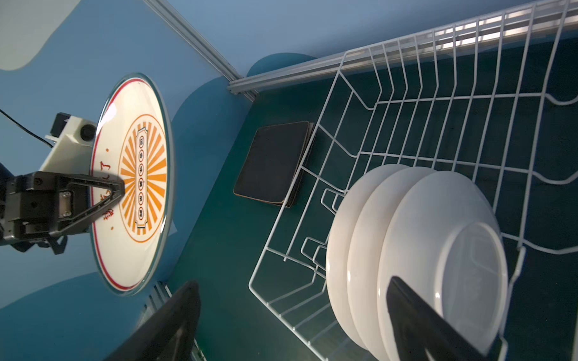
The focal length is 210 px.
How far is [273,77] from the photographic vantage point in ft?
2.083

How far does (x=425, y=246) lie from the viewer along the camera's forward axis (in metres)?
0.184

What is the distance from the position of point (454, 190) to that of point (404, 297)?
176 mm

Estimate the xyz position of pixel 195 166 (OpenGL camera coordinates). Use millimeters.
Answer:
(-338, 52, -767)

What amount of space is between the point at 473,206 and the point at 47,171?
442mm

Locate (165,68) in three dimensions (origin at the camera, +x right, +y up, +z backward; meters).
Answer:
(-0.391, 0.333, -0.655)

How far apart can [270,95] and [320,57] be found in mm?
286

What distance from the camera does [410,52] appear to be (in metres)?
0.365

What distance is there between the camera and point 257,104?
793 millimetres

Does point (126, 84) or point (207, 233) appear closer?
point (126, 84)

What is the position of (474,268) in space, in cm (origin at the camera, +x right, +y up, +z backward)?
(17.4, -7.7, -20.5)

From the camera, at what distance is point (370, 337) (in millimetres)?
197

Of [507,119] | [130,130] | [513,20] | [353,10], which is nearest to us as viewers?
[130,130]

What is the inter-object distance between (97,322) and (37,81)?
0.636 meters

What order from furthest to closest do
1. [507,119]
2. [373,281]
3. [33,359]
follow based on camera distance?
[33,359] > [507,119] > [373,281]

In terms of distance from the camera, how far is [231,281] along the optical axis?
0.542m

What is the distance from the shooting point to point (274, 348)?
406mm

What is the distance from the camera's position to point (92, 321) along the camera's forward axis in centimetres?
64.8

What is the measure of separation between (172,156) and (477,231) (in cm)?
28.7

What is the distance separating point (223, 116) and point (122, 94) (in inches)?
24.33

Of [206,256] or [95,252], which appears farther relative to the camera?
[206,256]

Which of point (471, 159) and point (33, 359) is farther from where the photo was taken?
point (33, 359)

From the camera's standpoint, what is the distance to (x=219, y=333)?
506mm
